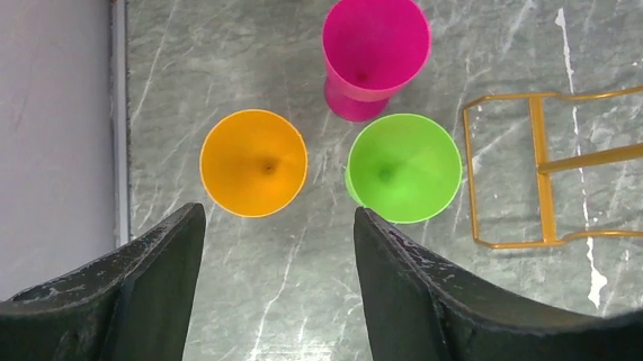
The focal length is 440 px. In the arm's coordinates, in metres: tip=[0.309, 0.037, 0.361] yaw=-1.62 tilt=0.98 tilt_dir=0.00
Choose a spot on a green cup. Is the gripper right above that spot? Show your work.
Green cup: pixel (403, 171)
Where the gripper would land: (312, 206)
Error right in the image ~ 0.091 m
Error up in the image ~ 0.035 m
Image right, in the arm's axes = (cos(yaw), sin(yaw)) = (cos(-1.62), sin(-1.62)) = (-0.049, -0.999)
Image up, in the arm's axes = (-sin(yaw), cos(yaw)) = (0.999, -0.049)
Move = error right * image right + error up * image up = 0.091 * (-0.049, -0.999) + 0.035 * (0.999, -0.049) = (0.031, -0.093) m
Target = tip + move = (0.309, 0.037) + (0.031, -0.093) = (0.340, -0.056) m
Distance to move = sqrt(0.031**2 + (-0.093)**2) = 0.098 m
Lined up (within 0.02 m)? 0.098 >= 0.02, so no
